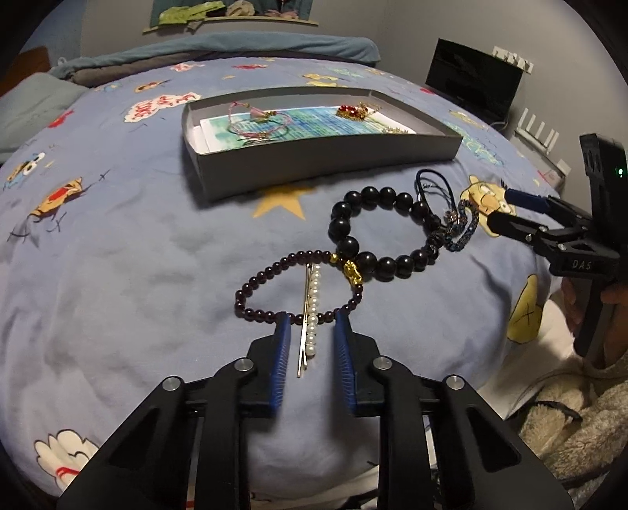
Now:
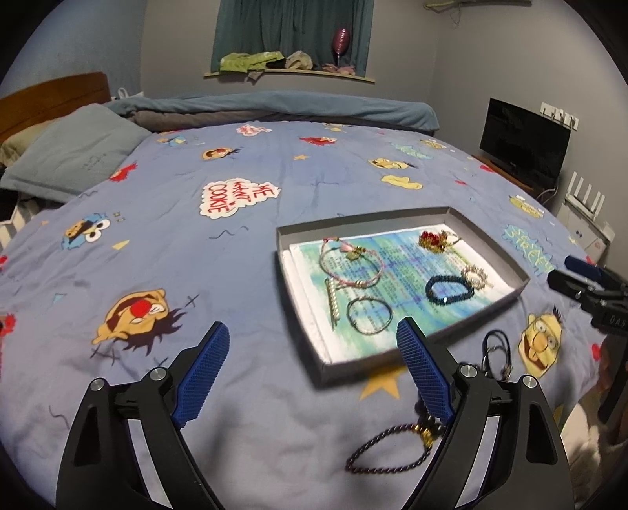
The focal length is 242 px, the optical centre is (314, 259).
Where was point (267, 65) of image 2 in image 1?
[207, 14]
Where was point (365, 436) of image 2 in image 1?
[261, 262]
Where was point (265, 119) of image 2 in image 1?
[201, 58]
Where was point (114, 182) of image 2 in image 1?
[52, 128]
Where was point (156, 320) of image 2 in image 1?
[67, 196]
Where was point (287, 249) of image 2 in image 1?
[198, 124]
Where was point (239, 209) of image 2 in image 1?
[159, 110]
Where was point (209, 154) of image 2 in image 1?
[141, 88]
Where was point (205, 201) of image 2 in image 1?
[130, 113]
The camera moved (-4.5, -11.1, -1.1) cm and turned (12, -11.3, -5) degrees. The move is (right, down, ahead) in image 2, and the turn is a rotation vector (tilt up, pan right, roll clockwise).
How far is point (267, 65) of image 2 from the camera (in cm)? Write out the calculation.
Match in image 1: (207, 14)
Lens distortion: too large to triangulate
Depth by eye ≈ 165.3 cm
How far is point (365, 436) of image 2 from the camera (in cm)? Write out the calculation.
Match in image 1: (261, 262)
Lens distortion: too large to triangulate
Depth by eye ≈ 15.1 cm
